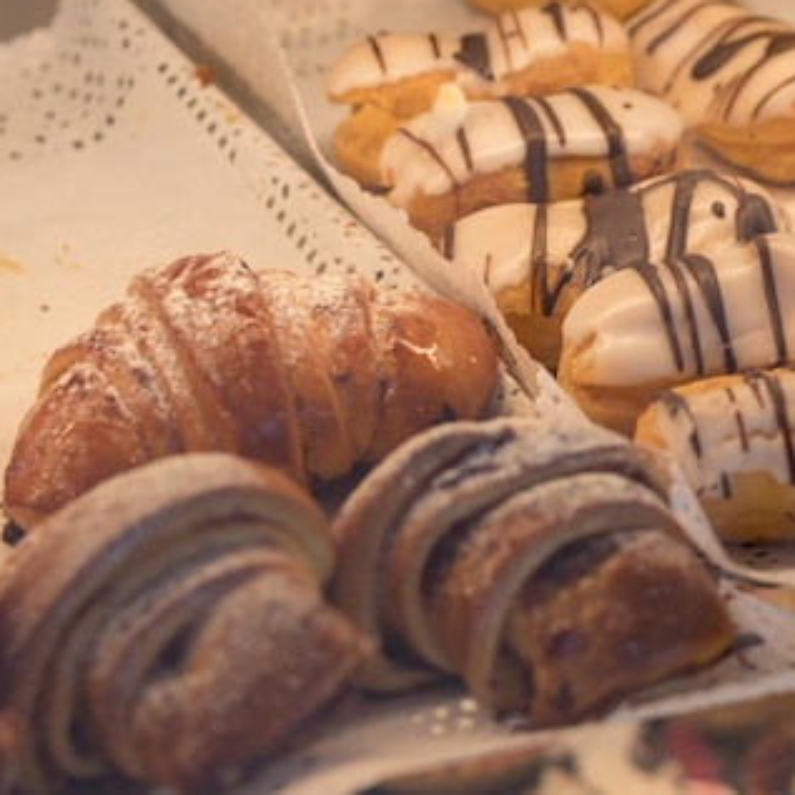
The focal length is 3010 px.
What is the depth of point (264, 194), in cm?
98.7
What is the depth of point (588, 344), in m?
0.86
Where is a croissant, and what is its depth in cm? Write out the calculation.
Location: (244, 379)
Edges: (23, 420), (490, 339)
Apparent span = √((490 - 23)² + (420 - 339)²) = 474 px
Physical span ≈ 12.7 cm
Depth = focal length · physical span / apparent span = 3010 · 12.7 / 474 = 80.6 cm
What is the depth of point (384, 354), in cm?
83.3
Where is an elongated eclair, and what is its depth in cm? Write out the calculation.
Location: (600, 242)
Edges: (480, 274), (768, 194)
Apparent span = √((768 - 480)² + (274 - 194)²) = 299 px
Physical span ≈ 9.2 cm
Depth = focal length · physical span / apparent span = 3010 · 9.2 / 299 = 92.6 cm
